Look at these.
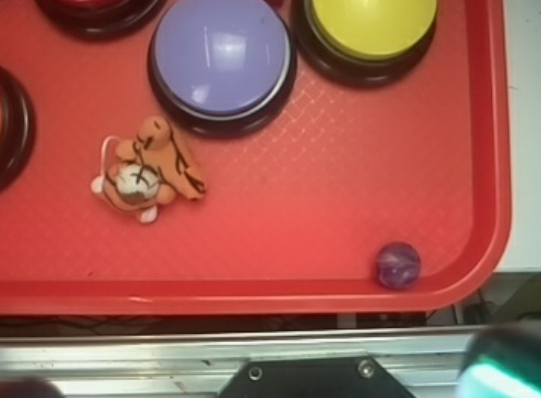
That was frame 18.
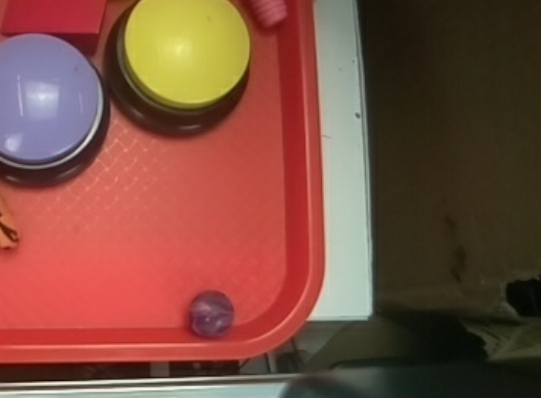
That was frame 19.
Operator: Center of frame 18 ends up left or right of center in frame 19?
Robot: left
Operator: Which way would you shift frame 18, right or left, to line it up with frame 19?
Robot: left
